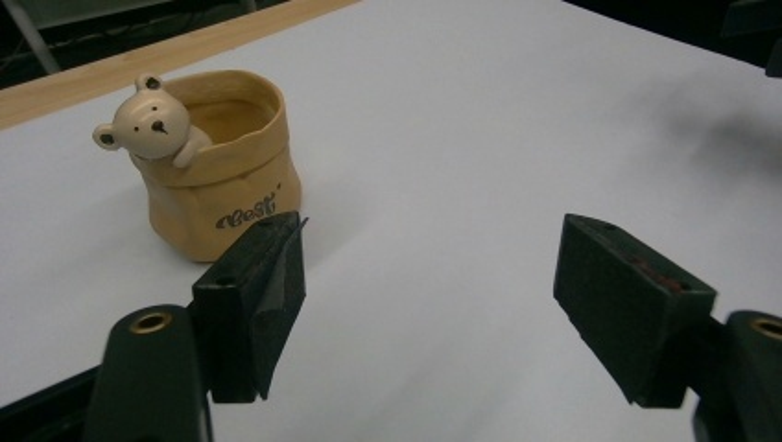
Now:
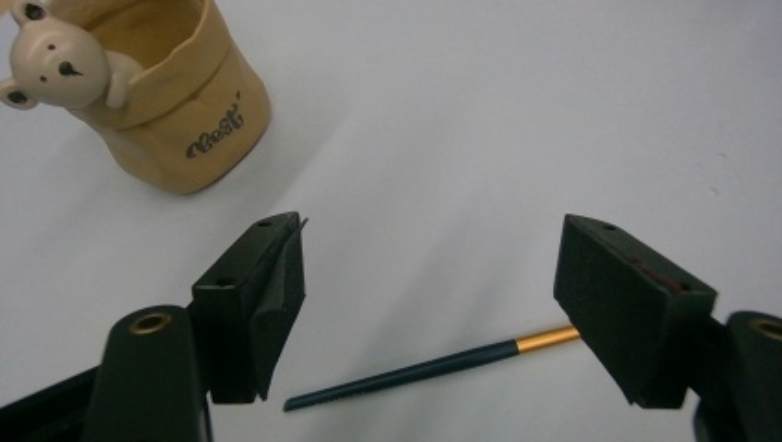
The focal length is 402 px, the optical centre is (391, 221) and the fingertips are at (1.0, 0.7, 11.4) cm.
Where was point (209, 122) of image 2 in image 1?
[247, 201]
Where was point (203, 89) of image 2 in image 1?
[253, 172]
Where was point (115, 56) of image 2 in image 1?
[195, 129]
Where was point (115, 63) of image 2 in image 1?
[193, 134]
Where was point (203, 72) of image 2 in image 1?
[258, 159]
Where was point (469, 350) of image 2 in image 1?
out of view
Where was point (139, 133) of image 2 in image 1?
[185, 194]
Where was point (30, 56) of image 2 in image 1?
[134, 111]
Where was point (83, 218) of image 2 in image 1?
[94, 264]
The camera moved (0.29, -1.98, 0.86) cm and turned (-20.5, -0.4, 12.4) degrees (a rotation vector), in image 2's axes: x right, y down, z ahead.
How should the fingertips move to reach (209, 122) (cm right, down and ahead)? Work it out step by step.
In image 1: (247, 201)
Lens distortion: small
Corrected for the turn = (247, 201) rotated by (20.5, 0.4, -12.4) degrees = (223, 84)
Shift in y = 84 − 122 = -38 px
Pixels from centre = 84 − 221 = -137 px
Depth = (focal length × move down − pixels from centre × move ahead) ÷ shift = (402 × (-1.98) − (-137) × 0.86) ÷ (-38) = (-795.96 − (-117.82)) ÷ (-38) = -678.14 ÷ (-38) = 17.8 cm
Right of the camera = (x − centre x) × depth ÷ focal length = (209 − 391) × 17.8 ÷ 402 = -8.1 cm
Down from the camera = (y − centre y) × depth ÷ focal length = (122 − 221) × 17.8 ÷ 402 = -4.4 cm
Offset = (right, down, depth) − fingertips = (-8.1, -4.4, 17.8) − (1.0, 0.7, 11.4) = (-9.1, -5.1, 6.4) cm
Between the fingers? no
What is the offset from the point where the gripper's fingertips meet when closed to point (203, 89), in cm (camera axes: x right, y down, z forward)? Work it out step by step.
In image 1: (253, 172)
Lens distortion: small
Corrected for the turn = (253, 172) rotated by (20.5, 0.4, -12.4) degrees = (218, 50)
Shift in y = 50 − 89 = -39 px
Pixels from centre = 50 − 221 = -171 px
Depth = (focal length × move down − pixels from centre × move ahead) ÷ shift = (402 × (-1.98) − (-171) × 0.86) ÷ (-39) = (-795.96 − (-147.06)) ÷ (-39) = -648.9 ÷ (-39) = 16.6 cm
Right of the camera = (x − centre x) × depth ÷ focal length = (203 − 391) × 16.6 ÷ 402 = -7.8 cm
Down from the camera = (y − centre y) × depth ÷ focal length = (89 − 221) × 16.6 ÷ 402 = -5.5 cm
Offset = (right, down, depth) − fingertips = (-7.8, -5.5, 16.6) − (1.0, 0.7, 11.4) = (-8.8, -6.2, 5.2) cm
Between the fingers? no
